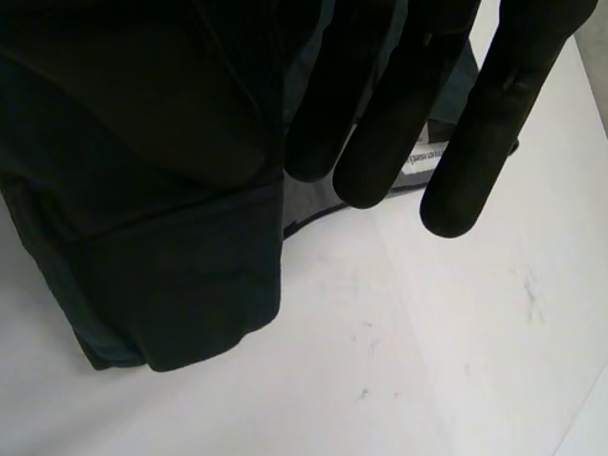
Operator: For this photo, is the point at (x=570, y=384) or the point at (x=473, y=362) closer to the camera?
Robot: The point at (x=473, y=362).
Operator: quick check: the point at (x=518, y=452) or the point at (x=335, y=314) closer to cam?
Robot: The point at (x=335, y=314).
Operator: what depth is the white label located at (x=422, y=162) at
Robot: Approximately 12.4 in.
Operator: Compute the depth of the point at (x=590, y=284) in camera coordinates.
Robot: Approximately 19.1 in.
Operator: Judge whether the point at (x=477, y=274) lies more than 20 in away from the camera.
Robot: No.
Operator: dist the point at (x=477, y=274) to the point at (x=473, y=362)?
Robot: Approximately 2.4 in.
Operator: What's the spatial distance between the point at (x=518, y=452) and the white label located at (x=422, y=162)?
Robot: Approximately 8.1 in.
